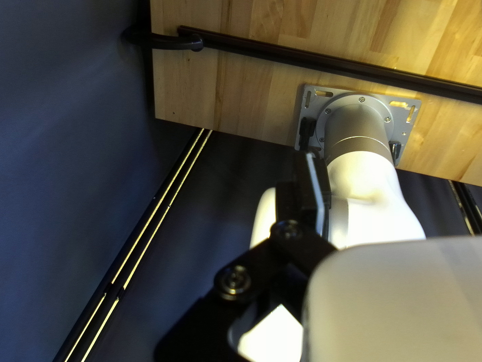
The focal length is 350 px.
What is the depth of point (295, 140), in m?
0.62
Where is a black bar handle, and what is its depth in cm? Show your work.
Location: (139, 37)
Endpoints: (122, 34), (203, 45)
Size in the image = sqrt((203 - 122)^2 + (45 - 34)^2) = 82 px
True size ≈ 12.5 cm
Depth = focal length * true size / size in the image = 350 * 12.5 / 82 = 53.4 cm
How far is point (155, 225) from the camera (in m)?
0.76
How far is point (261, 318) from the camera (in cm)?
10.2
